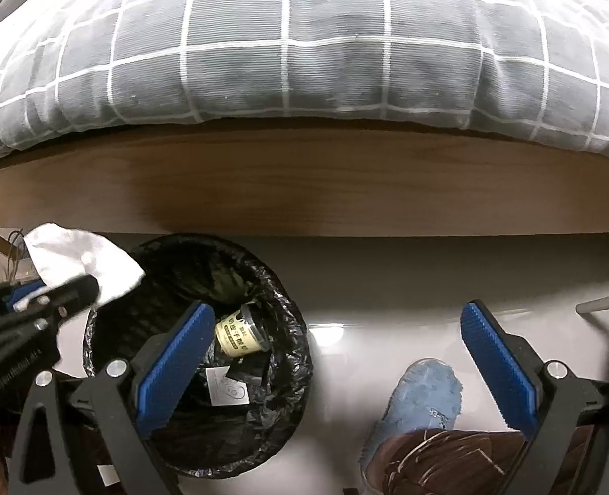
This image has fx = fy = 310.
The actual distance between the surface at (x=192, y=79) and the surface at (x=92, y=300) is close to 0.137 metres.
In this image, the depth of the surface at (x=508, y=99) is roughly 0.118 metres.
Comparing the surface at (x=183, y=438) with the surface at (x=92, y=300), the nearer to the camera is the surface at (x=92, y=300).
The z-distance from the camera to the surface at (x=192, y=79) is 0.122 metres.
